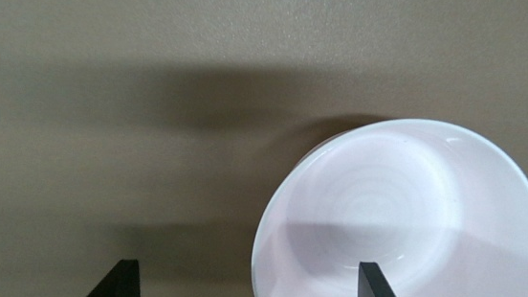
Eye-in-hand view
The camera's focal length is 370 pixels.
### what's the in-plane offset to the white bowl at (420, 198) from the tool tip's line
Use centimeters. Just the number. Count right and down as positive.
[+8.4, -2.5]

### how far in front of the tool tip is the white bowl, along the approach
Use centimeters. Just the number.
2.5

